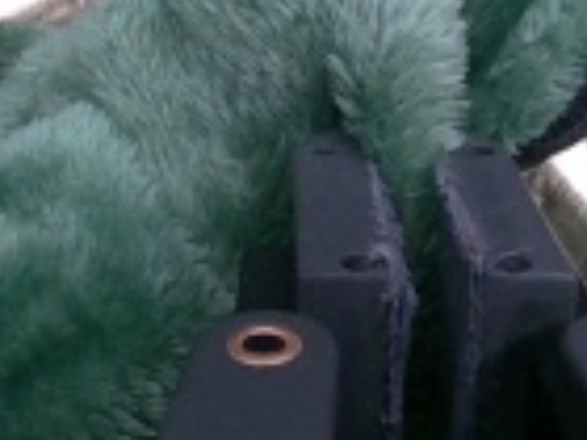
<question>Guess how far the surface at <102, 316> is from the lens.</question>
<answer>10.8 centimeters</answer>
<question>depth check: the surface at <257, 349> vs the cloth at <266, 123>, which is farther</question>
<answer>the cloth at <266, 123></answer>
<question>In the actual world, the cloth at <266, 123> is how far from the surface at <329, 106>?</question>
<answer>0.8 centimeters</answer>
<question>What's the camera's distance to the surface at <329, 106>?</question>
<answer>11.1 centimeters</answer>
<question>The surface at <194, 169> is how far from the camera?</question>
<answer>11.4 centimeters</answer>
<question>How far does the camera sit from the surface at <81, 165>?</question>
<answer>10.9 centimeters</answer>
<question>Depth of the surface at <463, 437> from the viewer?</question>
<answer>8.5 centimeters</answer>
